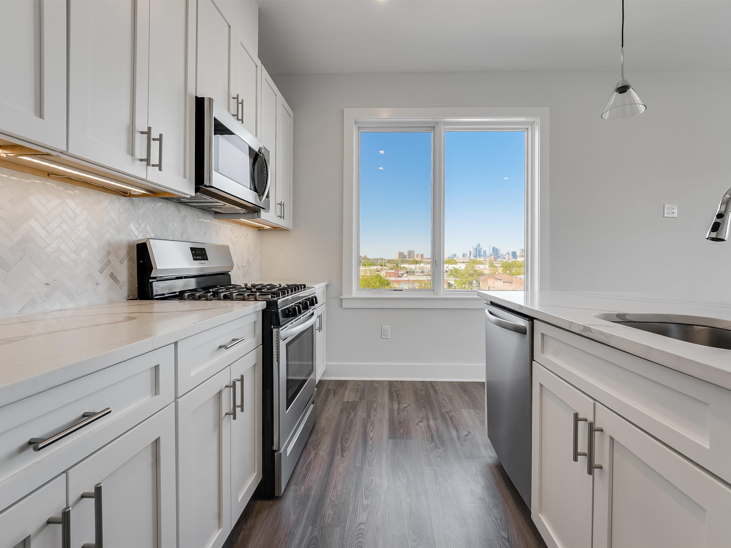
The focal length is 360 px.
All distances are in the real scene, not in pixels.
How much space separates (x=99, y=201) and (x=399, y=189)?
2.32 meters

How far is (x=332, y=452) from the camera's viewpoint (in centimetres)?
193

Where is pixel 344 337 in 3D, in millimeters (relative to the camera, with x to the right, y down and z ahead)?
(-180, 568, 3198)

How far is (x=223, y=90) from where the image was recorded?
1.84m

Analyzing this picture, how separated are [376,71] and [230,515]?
3.23m

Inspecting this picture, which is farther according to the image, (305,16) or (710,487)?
(305,16)

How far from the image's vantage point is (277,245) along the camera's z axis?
10.5 ft

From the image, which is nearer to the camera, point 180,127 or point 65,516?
point 65,516

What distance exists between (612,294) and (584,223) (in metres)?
1.51

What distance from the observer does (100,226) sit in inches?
57.7

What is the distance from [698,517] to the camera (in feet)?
1.99

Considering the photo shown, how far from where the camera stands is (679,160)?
3.02m

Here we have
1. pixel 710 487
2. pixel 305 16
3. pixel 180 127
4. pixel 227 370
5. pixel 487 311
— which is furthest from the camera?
pixel 305 16

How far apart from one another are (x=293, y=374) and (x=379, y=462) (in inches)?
25.3

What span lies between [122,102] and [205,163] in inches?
17.4

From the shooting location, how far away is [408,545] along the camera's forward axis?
51.2 inches

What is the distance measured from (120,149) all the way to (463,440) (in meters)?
2.11

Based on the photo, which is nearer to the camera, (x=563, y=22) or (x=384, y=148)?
(x=563, y=22)

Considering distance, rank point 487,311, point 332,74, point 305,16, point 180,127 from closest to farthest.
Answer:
point 180,127 < point 487,311 < point 305,16 < point 332,74

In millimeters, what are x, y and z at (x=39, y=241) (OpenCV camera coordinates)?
(-1080, -109, 1221)

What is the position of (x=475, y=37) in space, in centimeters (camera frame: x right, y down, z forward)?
(81, -174, 261)

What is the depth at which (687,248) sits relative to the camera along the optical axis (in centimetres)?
302

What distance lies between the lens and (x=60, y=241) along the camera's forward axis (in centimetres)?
130
